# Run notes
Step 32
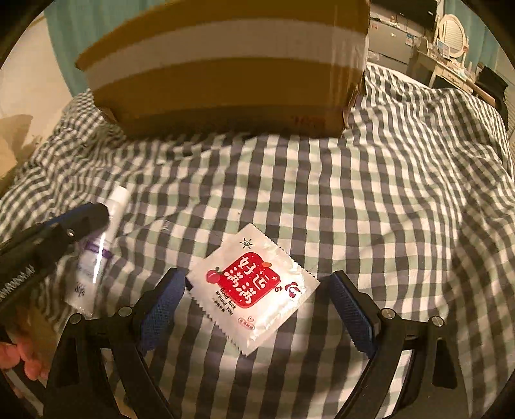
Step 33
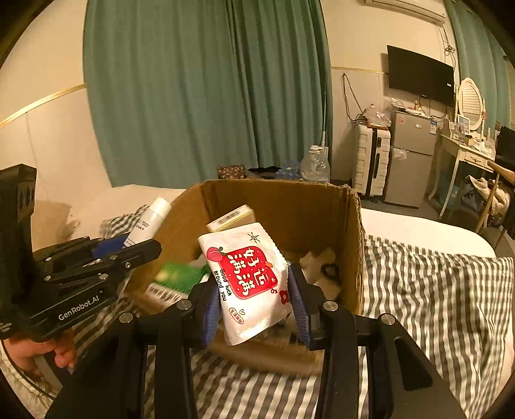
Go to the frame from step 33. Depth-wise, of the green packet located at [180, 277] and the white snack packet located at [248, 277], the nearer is the white snack packet.
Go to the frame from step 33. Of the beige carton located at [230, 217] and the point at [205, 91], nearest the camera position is the beige carton located at [230, 217].
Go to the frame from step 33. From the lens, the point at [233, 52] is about 1.506 m away.
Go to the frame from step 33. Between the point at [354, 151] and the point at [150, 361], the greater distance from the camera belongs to the point at [354, 151].
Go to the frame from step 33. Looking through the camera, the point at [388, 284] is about 0.258 m away.
